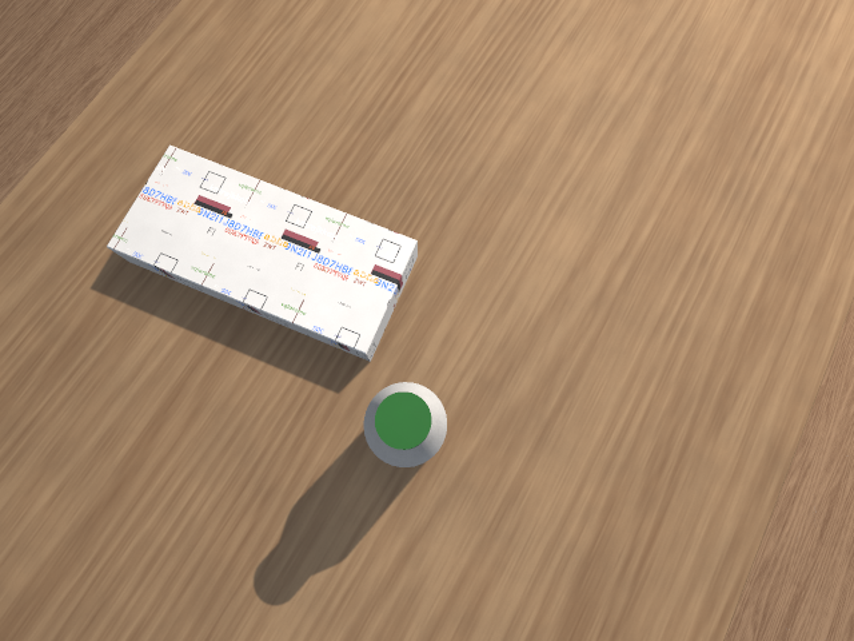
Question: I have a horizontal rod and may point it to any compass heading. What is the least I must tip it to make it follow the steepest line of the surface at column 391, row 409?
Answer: 0 degrees

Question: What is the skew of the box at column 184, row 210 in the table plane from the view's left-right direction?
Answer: 22 degrees

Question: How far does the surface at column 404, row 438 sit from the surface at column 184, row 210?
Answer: 25.9 centimetres

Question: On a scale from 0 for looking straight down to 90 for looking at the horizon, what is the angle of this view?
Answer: 15 degrees

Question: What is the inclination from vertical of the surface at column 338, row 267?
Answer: 90 degrees

